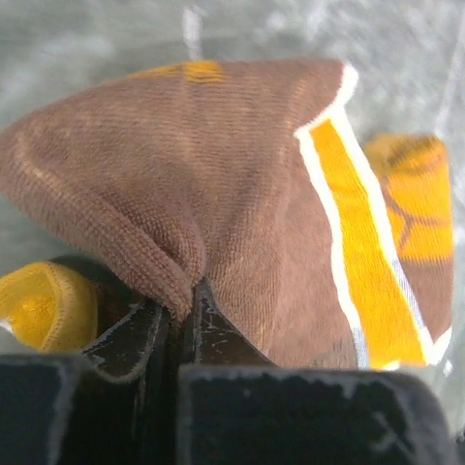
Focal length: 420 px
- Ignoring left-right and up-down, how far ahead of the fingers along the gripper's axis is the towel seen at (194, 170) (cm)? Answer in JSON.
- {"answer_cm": 2.9}
